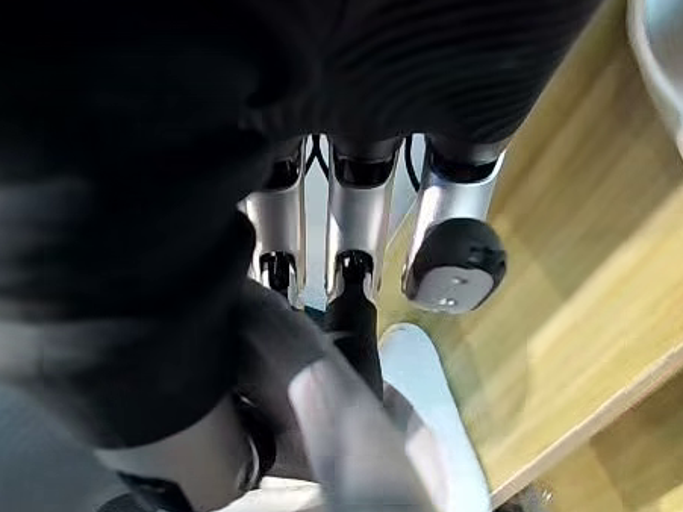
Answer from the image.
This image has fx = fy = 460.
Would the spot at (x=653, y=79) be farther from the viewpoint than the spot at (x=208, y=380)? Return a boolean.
true
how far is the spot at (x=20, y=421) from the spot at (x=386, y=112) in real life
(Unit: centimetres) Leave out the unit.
6.8
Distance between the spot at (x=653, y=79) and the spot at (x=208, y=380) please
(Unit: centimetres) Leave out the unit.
25.9
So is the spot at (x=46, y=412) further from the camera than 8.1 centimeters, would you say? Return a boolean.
false
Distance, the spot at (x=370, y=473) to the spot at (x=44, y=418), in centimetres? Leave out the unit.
4.8
